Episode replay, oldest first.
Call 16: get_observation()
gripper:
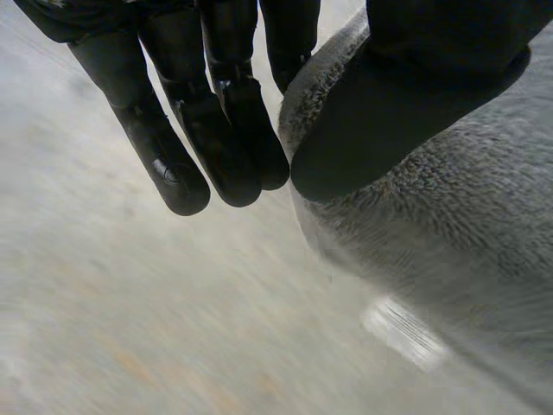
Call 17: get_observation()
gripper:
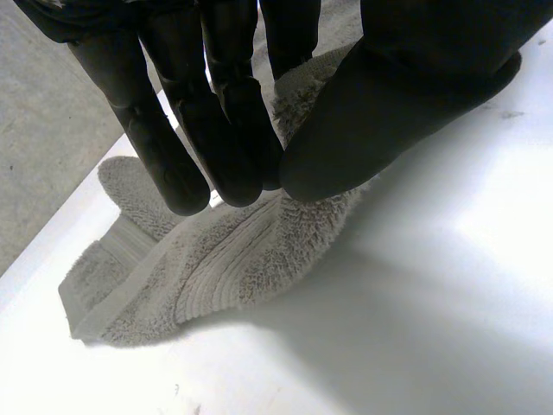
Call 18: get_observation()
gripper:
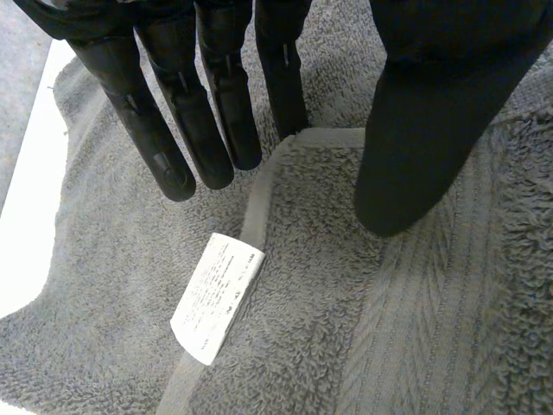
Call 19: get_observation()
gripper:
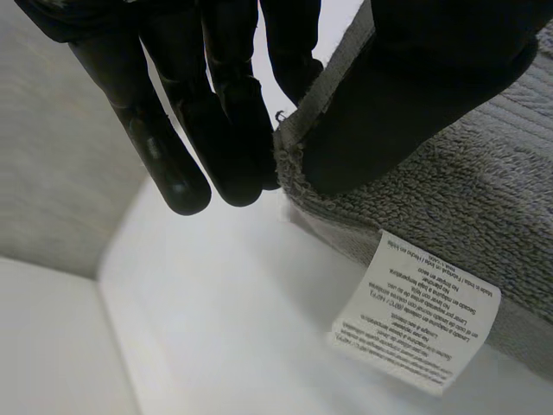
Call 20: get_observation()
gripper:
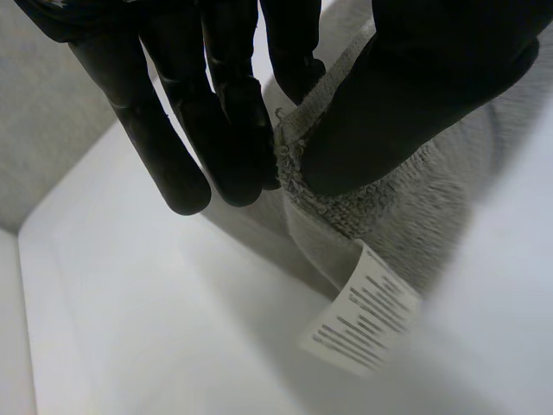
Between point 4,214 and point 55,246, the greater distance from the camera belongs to point 4,214.
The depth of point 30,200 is 0.626 m.
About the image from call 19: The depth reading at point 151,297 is 0.455 m.
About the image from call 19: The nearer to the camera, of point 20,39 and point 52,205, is point 20,39.
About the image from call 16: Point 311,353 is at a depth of 0.507 m.
